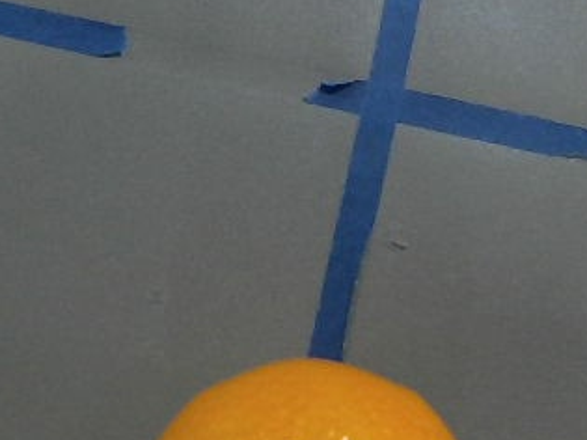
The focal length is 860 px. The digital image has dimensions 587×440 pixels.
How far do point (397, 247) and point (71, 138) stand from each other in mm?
91

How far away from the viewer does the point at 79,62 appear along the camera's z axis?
0.232m

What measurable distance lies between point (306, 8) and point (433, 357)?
99 mm

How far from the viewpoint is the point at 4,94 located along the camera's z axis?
23.0 centimetres

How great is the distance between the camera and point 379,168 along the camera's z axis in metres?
0.229

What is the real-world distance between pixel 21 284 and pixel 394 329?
0.096 metres

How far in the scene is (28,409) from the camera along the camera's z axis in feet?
0.717

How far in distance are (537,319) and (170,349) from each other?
0.093 meters

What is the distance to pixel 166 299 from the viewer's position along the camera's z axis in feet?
0.731

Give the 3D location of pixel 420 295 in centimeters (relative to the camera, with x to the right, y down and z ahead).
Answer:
(3.2, 1.9, 22.4)

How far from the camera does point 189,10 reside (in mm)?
235

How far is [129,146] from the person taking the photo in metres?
0.229

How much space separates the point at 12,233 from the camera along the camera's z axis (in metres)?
0.225

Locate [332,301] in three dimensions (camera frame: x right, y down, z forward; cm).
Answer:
(1.0, 2.0, 22.3)

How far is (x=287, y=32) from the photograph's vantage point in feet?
0.769

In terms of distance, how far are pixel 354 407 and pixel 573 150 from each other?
0.101 metres

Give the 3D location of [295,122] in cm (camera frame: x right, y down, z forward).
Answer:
(0.0, -2.6, 23.0)

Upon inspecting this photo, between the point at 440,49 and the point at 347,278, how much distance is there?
68 millimetres
